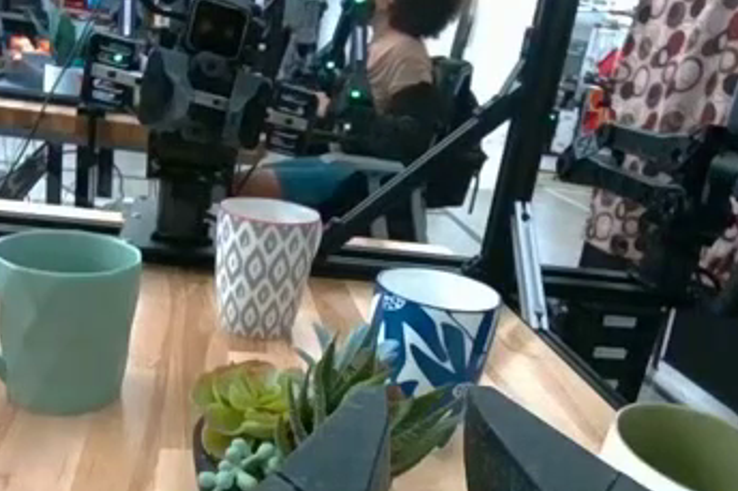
For the teal mug seen at x=58, y=284 versus the plant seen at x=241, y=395 in the camera frame, the vertical direction is up.
The teal mug seen at x=58, y=284 is the target; the vertical direction the white mug seen at x=706, y=464 needs to travel in the image is up.
To reach the white mug seen at x=706, y=464, the teal mug seen at x=58, y=284 would have to move horizontally in the image, toward the right.
To line up with the plant, the gripper should sidestep left.
